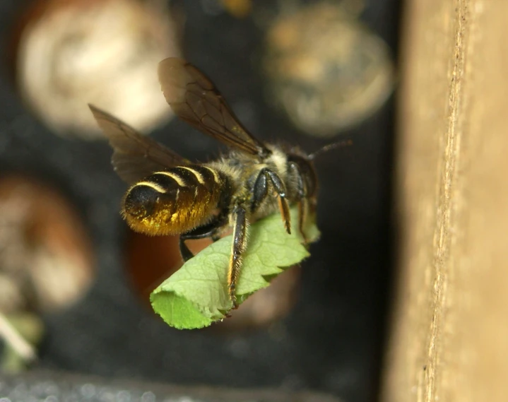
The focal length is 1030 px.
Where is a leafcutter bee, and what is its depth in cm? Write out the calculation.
Pixel: (208, 183)
Endpoints: (90, 107), (304, 223)
Span in the image = √((304 - 90)² + (223 - 107)²) = 243 px
Actual span ≈ 1.6 cm
Depth = focal length × actual span / span in the image = 1030 × 1.6 / 243 = 6.8 cm
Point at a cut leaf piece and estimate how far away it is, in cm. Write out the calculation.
Pixel: (210, 273)
Endpoints: (158, 314), (314, 223)
Span in the image = √((314 - 158)² + (314 - 223)²) = 181 px
Actual span ≈ 1.0 cm
Depth = focal length × actual span / span in the image = 1030 × 1.0 / 181 = 5.7 cm
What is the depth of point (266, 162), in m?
0.069
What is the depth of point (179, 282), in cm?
5.6
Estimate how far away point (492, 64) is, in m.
0.048
